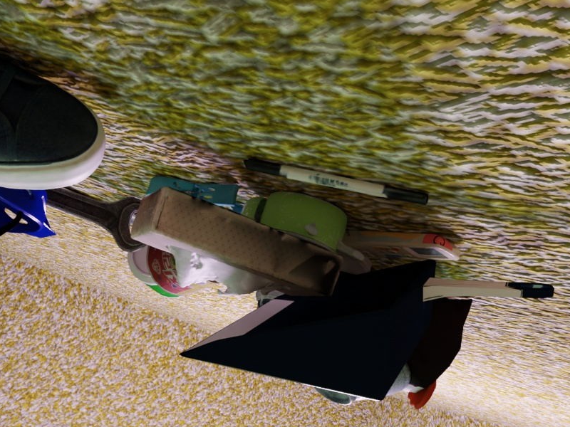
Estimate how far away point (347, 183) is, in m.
0.521
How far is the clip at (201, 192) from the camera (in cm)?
69.7
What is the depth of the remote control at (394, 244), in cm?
63.2
